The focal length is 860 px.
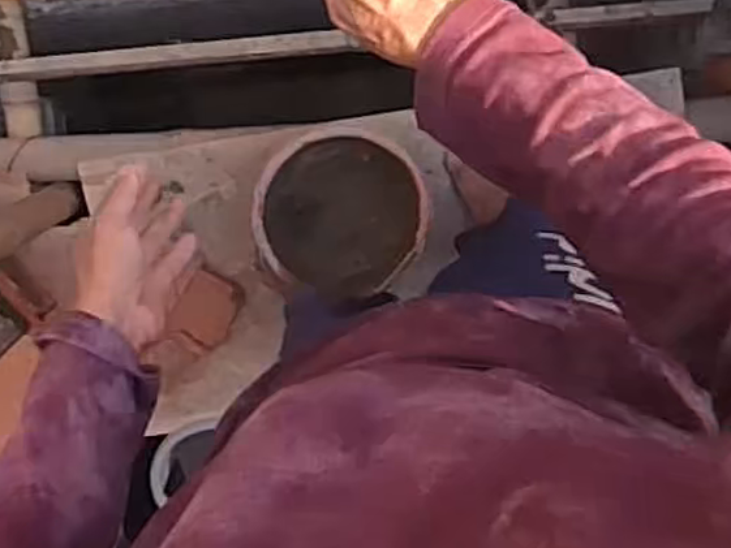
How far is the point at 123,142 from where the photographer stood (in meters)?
1.324

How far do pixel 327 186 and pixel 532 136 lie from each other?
2.728 ft

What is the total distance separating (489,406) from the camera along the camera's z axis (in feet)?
1.233

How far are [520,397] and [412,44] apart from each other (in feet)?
0.669

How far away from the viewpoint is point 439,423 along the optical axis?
370 mm

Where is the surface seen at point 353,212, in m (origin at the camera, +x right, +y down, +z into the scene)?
(-0.018, -0.093, 1.264)

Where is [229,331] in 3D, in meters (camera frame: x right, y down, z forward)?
(-0.212, 0.086, 1.336)

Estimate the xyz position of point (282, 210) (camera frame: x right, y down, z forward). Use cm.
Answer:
(-12.8, -9.9, 129.6)

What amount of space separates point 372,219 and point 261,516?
3.105ft

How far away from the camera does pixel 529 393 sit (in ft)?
1.250

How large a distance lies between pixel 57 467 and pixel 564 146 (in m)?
0.321

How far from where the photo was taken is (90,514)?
47.2cm

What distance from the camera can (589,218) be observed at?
434 millimetres

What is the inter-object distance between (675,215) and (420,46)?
16.3 cm

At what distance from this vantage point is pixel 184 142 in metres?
1.292

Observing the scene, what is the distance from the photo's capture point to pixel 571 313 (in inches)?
23.57

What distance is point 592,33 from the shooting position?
160.0 centimetres
